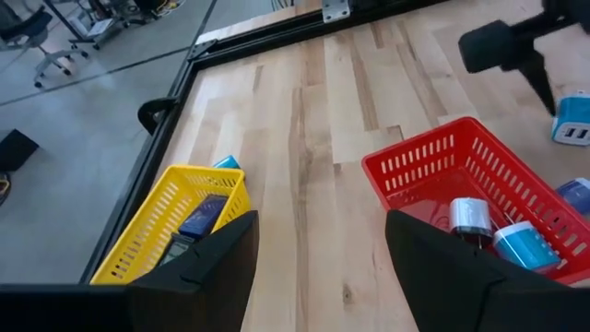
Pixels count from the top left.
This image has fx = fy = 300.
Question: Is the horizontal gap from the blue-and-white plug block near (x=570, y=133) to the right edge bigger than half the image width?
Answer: No.

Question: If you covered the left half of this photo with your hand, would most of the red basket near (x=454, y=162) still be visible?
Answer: Yes.

